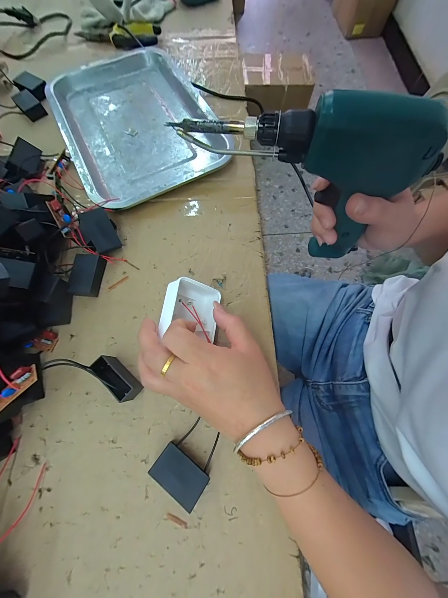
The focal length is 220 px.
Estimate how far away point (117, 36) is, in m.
0.403
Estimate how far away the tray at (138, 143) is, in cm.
34.1
